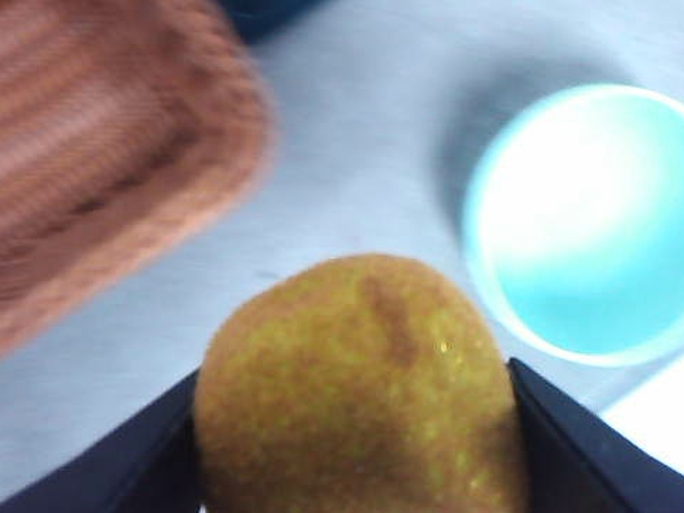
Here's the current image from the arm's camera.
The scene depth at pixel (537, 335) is 30.5 centimeters.
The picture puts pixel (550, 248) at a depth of 33.1 centimeters.
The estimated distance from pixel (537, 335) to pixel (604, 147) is 10.5 centimeters.
